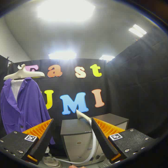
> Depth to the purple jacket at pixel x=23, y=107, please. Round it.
35 cm.
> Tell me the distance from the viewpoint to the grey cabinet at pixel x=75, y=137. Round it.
36 cm.
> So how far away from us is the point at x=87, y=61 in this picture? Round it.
133 cm.
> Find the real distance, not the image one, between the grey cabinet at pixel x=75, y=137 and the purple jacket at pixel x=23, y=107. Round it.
41 cm.
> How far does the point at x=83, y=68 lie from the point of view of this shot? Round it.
123 cm.
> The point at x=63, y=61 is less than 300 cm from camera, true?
Yes.
